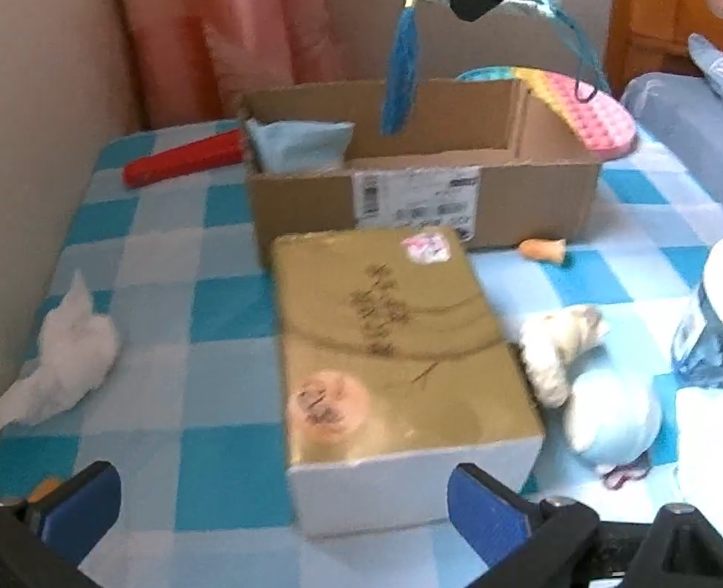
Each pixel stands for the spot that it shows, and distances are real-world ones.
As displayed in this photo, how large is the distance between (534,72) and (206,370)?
1.701 ft

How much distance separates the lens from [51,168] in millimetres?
360

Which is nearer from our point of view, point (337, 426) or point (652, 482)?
point (337, 426)

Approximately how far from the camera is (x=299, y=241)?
0.269 metres

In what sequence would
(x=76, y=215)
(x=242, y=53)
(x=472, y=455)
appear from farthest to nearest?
1. (x=242, y=53)
2. (x=76, y=215)
3. (x=472, y=455)

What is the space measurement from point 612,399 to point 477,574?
94mm

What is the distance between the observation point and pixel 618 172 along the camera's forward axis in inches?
18.10

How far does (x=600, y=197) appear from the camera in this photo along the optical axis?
0.424 meters

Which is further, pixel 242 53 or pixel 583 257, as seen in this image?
pixel 242 53

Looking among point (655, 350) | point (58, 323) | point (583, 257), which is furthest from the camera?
point (583, 257)

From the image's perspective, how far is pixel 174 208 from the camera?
0.401m

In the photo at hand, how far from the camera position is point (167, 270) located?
0.347m

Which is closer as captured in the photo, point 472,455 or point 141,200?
point 472,455

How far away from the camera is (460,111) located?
1.407ft

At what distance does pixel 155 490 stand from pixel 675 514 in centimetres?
22.0

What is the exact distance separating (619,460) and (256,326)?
207mm

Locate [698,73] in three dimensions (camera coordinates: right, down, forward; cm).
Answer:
(78.4, -50.9, 102.0)

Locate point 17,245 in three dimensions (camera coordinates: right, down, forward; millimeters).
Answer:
(-216, -35, 301)

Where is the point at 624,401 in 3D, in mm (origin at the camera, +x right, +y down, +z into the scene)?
(117, 44, 220)

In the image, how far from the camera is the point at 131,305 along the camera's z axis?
323 millimetres

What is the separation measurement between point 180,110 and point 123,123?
89mm

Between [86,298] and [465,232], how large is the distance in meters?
0.229

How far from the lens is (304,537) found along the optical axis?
218 millimetres
